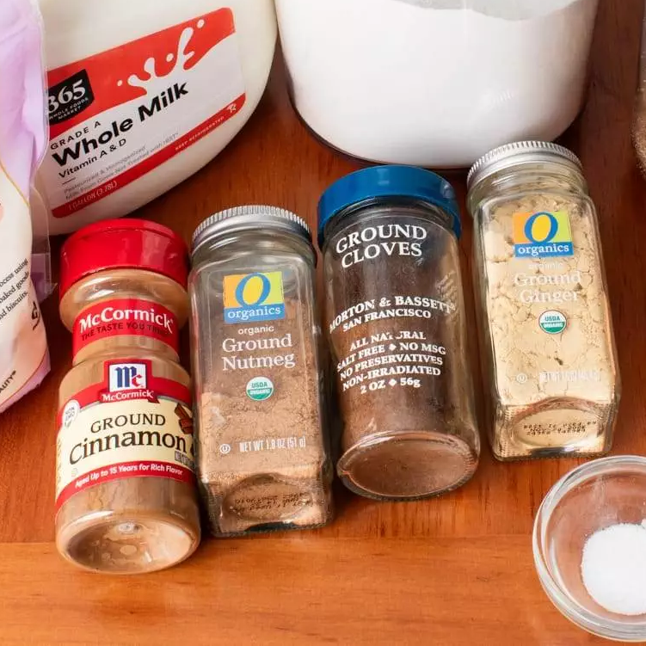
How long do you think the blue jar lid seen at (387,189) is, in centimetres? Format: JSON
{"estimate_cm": 4.5}
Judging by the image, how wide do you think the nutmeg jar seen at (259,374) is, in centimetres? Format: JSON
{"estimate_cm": 4.2}
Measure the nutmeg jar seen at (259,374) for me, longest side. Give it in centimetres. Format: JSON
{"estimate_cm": 10.4}
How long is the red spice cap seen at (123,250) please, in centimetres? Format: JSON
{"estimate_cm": 4.1}
